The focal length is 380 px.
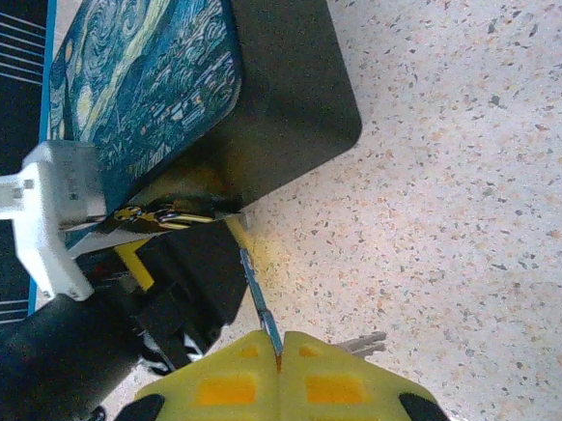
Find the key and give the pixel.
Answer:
(257,305)

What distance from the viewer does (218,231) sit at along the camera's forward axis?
0.688 feet

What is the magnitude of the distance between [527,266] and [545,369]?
0.038 metres

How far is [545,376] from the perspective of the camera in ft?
0.457

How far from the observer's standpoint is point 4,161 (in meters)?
0.698

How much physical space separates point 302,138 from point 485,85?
80 millimetres

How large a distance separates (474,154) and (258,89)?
0.312ft

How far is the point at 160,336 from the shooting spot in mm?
176

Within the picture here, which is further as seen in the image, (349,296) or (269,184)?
(269,184)

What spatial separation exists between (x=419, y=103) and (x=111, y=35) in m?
0.189

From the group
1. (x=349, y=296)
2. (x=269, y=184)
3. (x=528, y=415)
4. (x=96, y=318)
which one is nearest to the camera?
(x=528, y=415)

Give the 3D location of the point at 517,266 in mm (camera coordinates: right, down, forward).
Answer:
(92, 22, 148)

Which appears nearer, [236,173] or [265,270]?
[236,173]

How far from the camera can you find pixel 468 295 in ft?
0.523

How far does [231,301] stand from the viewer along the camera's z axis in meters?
0.207

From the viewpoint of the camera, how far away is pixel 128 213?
211 millimetres

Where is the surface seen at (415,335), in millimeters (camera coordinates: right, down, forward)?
(62, 58, 174)

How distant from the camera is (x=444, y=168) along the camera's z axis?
170 mm
